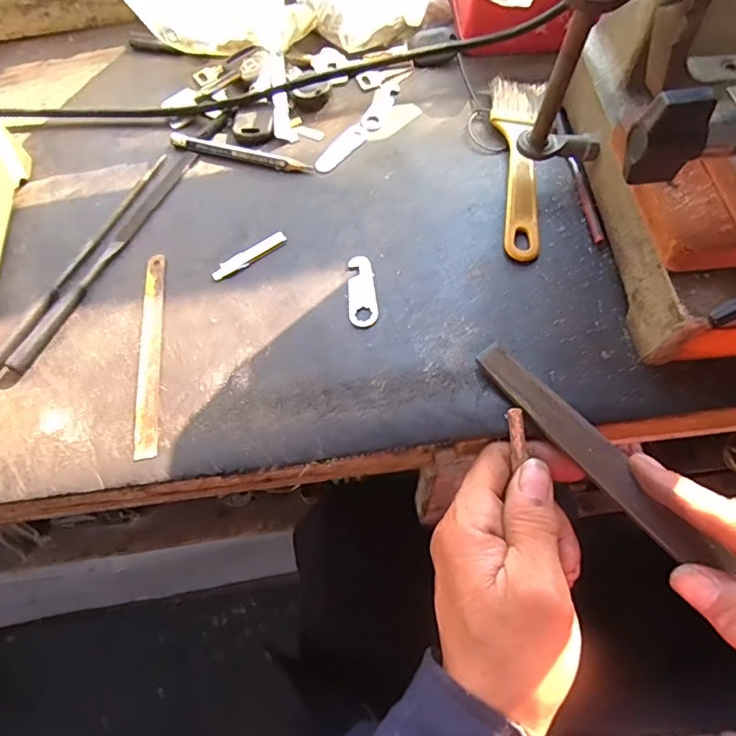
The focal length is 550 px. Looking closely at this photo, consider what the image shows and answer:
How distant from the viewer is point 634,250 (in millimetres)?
290

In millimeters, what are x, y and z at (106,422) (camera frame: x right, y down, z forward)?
(-137, 28, 288)

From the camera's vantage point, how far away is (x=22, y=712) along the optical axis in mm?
866

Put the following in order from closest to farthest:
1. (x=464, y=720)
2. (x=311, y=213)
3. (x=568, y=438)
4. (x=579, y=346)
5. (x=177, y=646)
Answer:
(x=464, y=720) → (x=568, y=438) → (x=579, y=346) → (x=311, y=213) → (x=177, y=646)

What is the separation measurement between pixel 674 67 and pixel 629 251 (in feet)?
0.28

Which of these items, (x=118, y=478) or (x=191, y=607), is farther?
(x=191, y=607)

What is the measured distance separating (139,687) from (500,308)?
909 mm

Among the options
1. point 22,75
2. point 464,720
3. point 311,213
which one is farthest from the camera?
point 22,75

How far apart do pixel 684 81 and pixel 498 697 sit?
0.28 m

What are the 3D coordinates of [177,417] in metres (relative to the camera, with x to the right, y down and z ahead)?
(-0.099, 0.026, 0.288)

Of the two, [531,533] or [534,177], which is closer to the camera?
[531,533]

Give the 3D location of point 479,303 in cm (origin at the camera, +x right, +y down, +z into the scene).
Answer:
(6.1, -3.6, 30.4)

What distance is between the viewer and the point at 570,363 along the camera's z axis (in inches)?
11.33

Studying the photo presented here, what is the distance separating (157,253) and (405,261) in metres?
0.15

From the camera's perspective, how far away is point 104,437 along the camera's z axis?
0.934 ft

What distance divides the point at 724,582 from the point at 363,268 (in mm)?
229

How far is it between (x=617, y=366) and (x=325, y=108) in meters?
0.26

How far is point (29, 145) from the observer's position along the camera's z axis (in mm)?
383

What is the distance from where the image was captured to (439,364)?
0.29 meters

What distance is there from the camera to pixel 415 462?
11.65 inches

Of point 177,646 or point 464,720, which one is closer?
point 464,720

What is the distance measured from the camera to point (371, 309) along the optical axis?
1.001ft

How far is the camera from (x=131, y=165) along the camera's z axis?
1.212 ft
